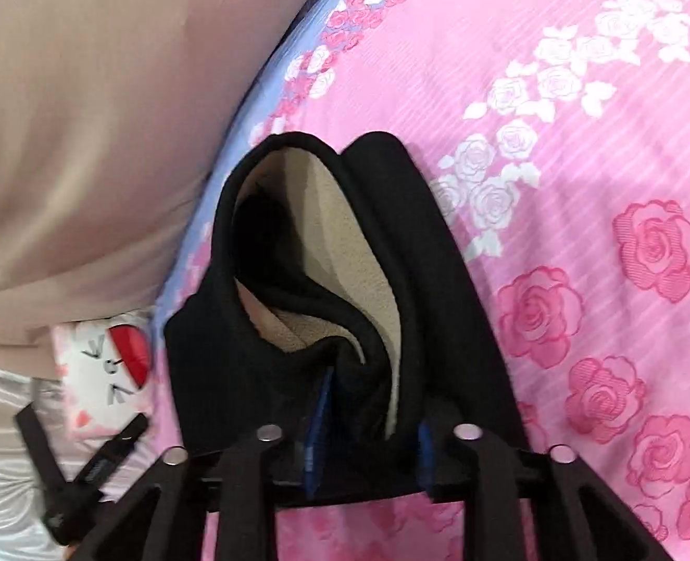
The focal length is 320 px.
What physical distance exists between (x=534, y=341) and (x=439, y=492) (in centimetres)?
7.2

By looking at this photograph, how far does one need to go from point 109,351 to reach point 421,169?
2.778ft

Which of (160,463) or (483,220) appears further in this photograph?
(483,220)

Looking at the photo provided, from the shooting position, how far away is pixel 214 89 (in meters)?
0.379

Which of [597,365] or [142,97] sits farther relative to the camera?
[142,97]

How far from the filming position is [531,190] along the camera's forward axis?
117mm

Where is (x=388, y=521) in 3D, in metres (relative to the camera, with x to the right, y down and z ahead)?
(0.020, 0.129, 0.134)

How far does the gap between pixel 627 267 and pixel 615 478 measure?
79mm

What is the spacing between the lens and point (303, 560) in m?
0.163

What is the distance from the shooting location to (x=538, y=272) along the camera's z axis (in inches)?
4.31

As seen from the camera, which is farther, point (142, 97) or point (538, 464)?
point (142, 97)

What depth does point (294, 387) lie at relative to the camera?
11.4 centimetres

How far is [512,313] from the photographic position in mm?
114

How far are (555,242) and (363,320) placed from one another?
83 mm

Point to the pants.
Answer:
(319, 288)

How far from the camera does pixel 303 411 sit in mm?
89

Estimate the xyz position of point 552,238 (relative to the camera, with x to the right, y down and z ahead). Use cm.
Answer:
(8.2, -1.7, 10.7)

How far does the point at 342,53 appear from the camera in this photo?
0.861 feet
